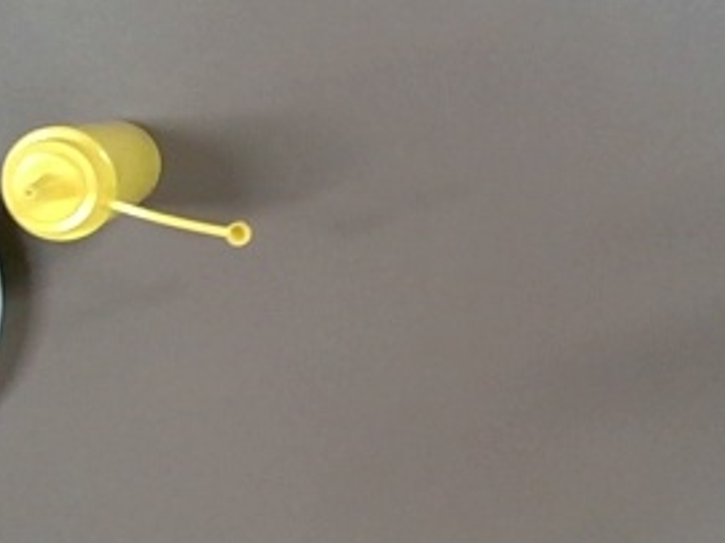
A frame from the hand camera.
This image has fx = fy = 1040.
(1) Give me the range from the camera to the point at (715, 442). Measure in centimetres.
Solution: It's roughly 61.7cm from the lens.
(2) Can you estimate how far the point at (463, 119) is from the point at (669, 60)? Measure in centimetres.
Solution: They're about 12.0cm apart.
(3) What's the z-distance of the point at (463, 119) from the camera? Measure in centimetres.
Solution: It's about 57.4cm away.
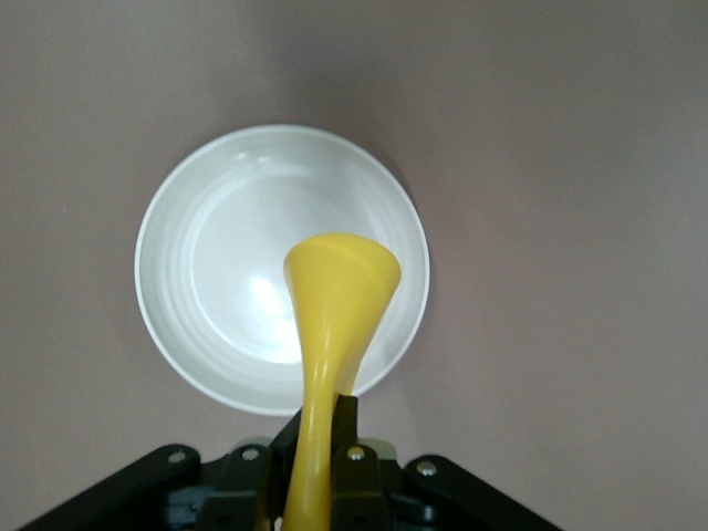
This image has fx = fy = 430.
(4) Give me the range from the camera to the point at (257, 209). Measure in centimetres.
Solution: It's roughly 30.2cm from the lens.
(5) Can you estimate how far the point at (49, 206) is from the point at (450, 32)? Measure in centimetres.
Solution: They're about 30.9cm apart.
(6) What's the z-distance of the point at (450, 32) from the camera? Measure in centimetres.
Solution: It's about 30.4cm away.
